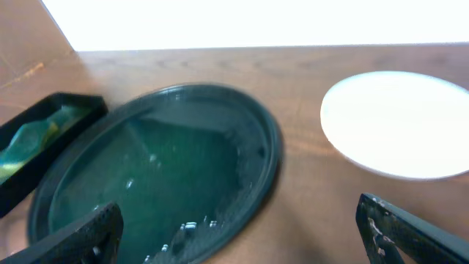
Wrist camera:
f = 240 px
In the direction the gripper is pointing, how far off is the small rectangular tray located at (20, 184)? 0.214 meters
How far left or right should I steer the arm to line up with the small rectangular tray? 0.320 meters to the left
